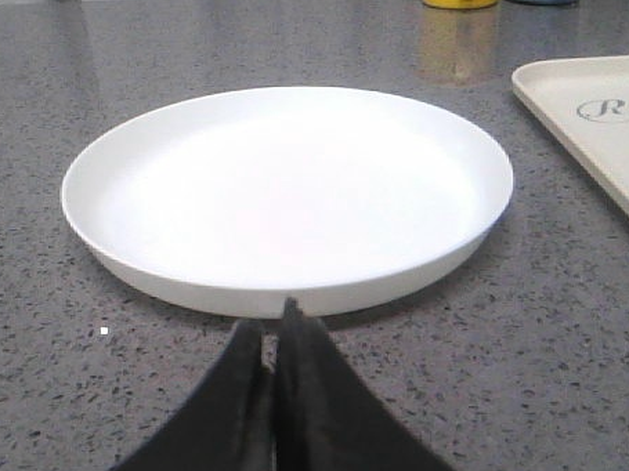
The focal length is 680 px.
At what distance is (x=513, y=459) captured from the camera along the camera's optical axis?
0.178 metres

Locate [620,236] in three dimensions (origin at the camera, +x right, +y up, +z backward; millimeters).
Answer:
(117, 0, -269)

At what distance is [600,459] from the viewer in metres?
0.178

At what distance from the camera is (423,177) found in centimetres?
31.2

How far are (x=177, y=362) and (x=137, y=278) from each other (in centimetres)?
3.5

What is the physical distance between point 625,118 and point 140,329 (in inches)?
10.93

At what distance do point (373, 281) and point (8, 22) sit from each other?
0.529 meters

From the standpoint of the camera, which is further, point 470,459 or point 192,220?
point 192,220

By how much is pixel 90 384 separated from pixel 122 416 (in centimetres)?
1.8

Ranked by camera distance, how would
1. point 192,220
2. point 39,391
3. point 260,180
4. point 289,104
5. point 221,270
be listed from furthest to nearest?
point 289,104 > point 260,180 > point 192,220 > point 221,270 > point 39,391

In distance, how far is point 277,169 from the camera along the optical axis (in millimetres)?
326

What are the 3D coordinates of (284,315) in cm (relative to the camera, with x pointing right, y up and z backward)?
(-0.5, -1.4, -12.1)

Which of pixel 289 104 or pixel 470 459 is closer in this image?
pixel 470 459

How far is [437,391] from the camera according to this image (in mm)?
199

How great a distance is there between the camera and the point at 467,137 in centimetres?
30.9

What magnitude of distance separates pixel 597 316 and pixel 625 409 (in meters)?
0.041

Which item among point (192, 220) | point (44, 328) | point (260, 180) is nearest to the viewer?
point (44, 328)

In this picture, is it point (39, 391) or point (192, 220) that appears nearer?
point (39, 391)

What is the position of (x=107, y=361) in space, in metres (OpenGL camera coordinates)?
(-0.065, -0.039, -0.211)

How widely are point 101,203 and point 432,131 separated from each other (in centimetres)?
15.8

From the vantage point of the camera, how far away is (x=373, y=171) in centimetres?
32.0

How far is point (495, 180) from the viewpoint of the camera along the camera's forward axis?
279mm

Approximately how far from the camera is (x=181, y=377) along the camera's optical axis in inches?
8.03
